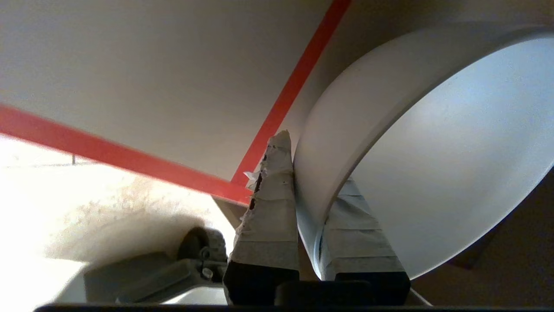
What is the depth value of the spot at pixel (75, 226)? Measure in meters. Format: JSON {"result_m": 0.595}
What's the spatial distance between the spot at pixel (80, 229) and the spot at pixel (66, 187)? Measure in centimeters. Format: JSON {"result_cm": 10.8}
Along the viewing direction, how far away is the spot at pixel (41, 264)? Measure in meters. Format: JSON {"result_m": 0.588}
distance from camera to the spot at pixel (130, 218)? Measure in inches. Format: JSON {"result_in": 25.8}
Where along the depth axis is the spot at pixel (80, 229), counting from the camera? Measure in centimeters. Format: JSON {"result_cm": 60.4}
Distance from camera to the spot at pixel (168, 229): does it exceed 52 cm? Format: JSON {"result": true}
